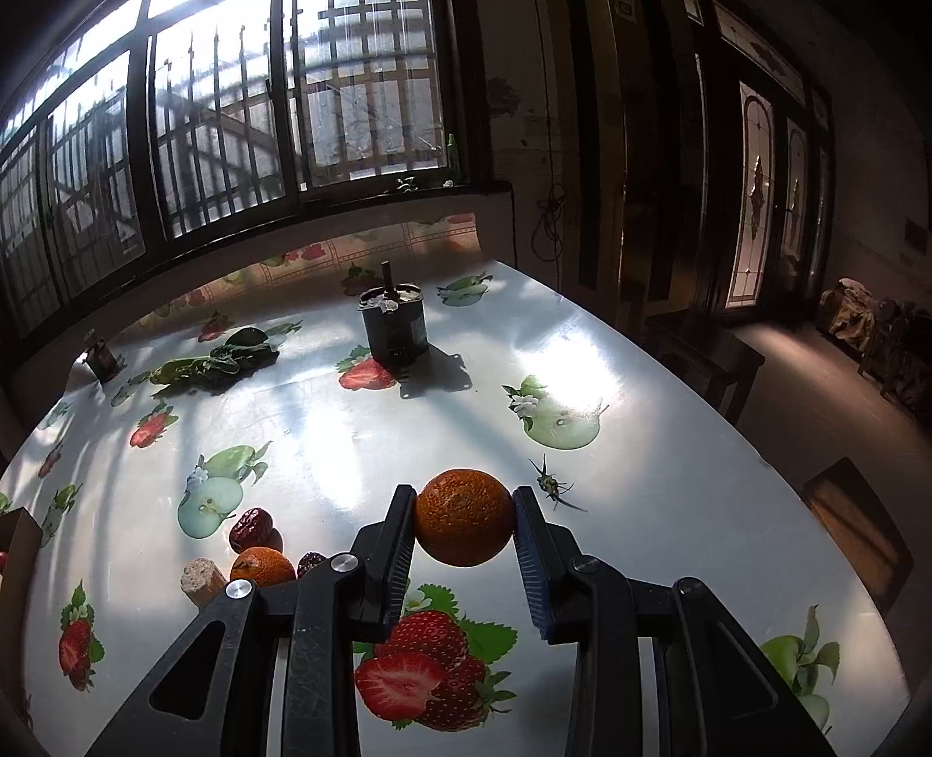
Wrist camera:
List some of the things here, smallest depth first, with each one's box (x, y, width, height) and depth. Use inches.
1. beige cylindrical piece: [180, 558, 47, 51]; 5.2 in
2. dark red dried date: [297, 552, 29, 27]; 6.0 in
3. dark red dried date: [229, 508, 44, 46]; 6.6 in
4. wooden stool: [645, 310, 120, 115]; 36.1 in
5. green bottle: [447, 133, 15, 52]; 41.5 in

